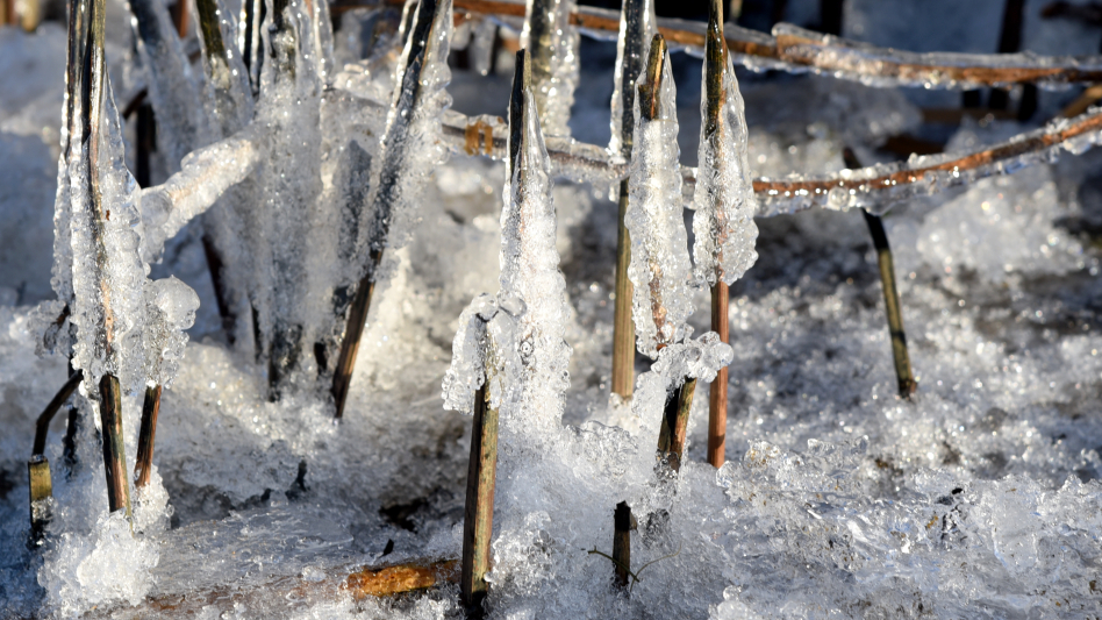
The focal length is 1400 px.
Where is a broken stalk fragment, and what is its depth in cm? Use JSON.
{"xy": [718, 218], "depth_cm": 39.8}
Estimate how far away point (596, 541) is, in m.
0.416
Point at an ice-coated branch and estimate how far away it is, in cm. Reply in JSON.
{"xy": [841, 51], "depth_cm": 50.0}
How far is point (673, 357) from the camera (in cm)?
39.6
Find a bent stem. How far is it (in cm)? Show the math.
Position in the image: (891, 294)
Opposite edges: (850, 149), (910, 396)
Size in pixels = sqrt((910 - 850)^2 + (396 - 149)^2) = 254 px
Actual size ≈ 9.0 cm
Depth = focal length * actual size / size in pixels = 1400 * 9.0 / 254 = 49.6 cm
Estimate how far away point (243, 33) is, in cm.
46.1
